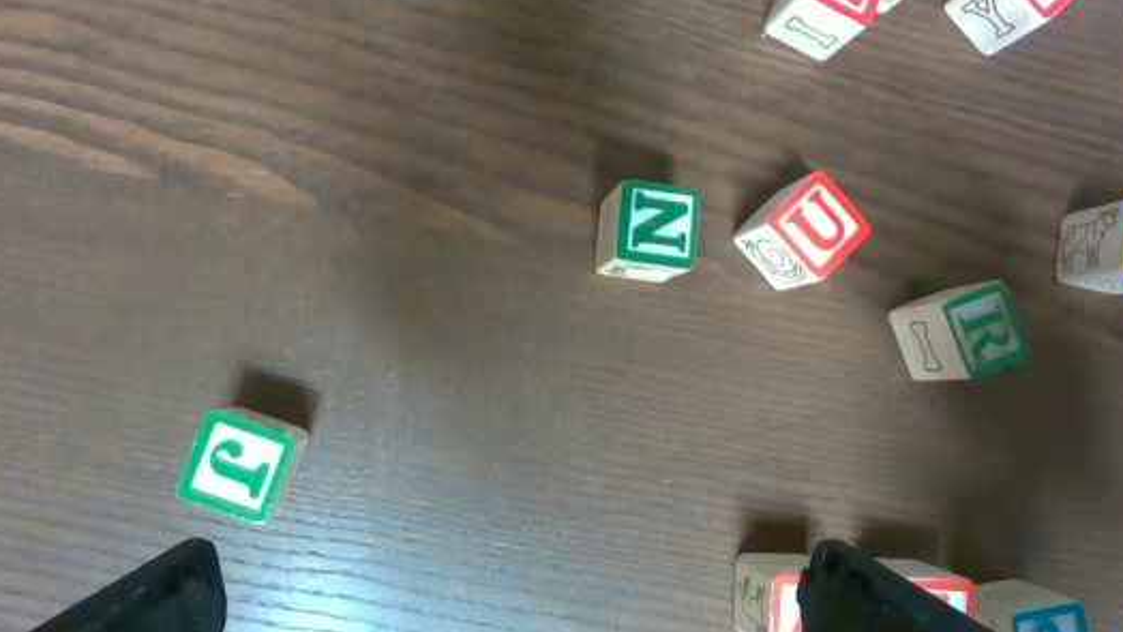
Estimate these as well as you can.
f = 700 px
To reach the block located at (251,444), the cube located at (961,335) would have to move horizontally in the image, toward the left.
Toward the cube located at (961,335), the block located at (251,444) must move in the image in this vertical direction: up.
